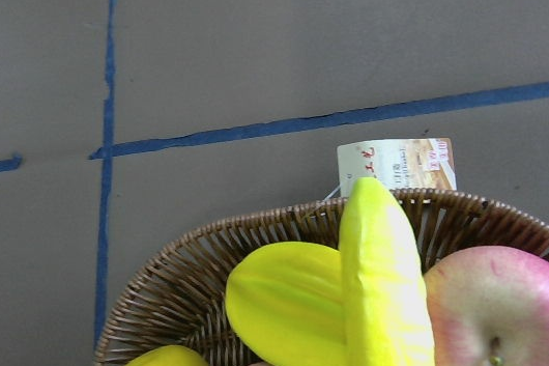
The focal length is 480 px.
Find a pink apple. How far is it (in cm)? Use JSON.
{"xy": [510, 317], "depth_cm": 21.0}
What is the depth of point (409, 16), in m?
0.33
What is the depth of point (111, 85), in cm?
39.9
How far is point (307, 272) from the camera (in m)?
0.26
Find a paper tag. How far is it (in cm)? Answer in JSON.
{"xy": [399, 162], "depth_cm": 30.4}
